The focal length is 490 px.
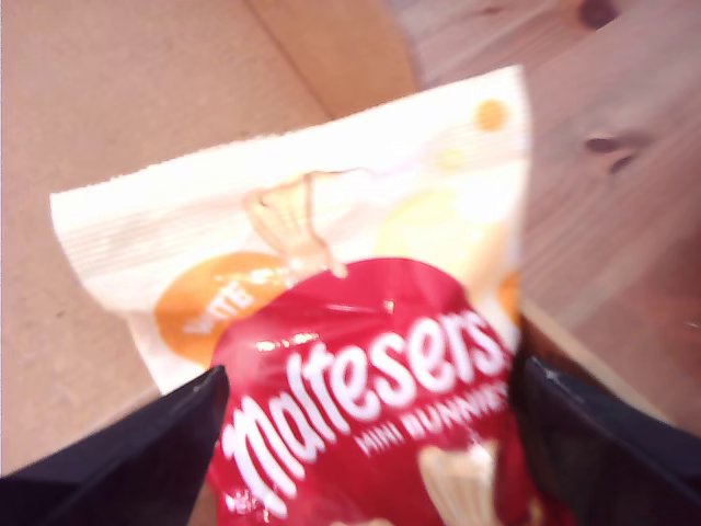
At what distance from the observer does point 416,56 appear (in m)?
0.367

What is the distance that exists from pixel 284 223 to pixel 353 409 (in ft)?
0.183

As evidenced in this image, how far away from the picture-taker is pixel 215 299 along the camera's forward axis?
143 millimetres

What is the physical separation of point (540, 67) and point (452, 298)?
0.259 metres

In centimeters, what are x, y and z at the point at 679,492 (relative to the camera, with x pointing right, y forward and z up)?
(5.0, 7.7, -3.5)

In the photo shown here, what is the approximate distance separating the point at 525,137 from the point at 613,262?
12.5 centimetres

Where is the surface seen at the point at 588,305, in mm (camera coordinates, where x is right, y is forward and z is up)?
(99, 214, -15)

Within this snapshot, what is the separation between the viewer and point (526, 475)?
0.416ft

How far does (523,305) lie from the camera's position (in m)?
0.141

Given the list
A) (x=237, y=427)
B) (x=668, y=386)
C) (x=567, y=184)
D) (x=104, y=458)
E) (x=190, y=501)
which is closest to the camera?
(x=104, y=458)

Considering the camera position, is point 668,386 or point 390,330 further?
point 668,386

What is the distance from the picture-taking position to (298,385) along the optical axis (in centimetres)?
13.7

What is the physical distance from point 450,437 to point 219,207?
8.7 centimetres

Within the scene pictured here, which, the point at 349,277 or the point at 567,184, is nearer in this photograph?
the point at 349,277

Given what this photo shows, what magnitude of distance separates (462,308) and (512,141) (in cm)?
4.5

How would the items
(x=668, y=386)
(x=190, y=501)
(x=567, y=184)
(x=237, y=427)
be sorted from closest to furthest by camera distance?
1. (x=190, y=501)
2. (x=237, y=427)
3. (x=668, y=386)
4. (x=567, y=184)

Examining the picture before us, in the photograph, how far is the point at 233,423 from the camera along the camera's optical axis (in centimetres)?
14.2

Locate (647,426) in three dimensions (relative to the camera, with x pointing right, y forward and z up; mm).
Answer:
(53, 92, -29)

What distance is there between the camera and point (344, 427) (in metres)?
0.134

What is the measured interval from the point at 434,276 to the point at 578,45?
282 mm

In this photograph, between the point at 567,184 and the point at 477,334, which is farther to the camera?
the point at 567,184

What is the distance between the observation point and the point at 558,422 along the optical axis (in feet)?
0.372

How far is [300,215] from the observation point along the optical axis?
144mm
